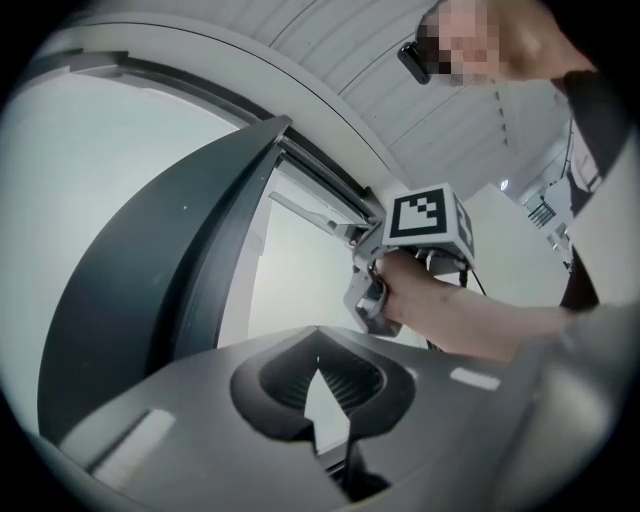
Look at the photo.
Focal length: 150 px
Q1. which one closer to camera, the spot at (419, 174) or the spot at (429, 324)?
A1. It looks like the spot at (429, 324) is nearer.

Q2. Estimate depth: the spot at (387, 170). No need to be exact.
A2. Approximately 1197 mm.

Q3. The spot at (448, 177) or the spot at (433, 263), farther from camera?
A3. That would be the spot at (448, 177).

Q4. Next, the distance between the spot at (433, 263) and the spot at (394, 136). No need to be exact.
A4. approx 1698 mm

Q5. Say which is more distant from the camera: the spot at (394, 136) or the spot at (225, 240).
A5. I think the spot at (394, 136).

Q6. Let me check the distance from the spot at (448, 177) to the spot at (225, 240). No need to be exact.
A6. roughly 2456 mm

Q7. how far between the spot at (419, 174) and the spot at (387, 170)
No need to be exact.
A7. Around 686 mm, point to point.

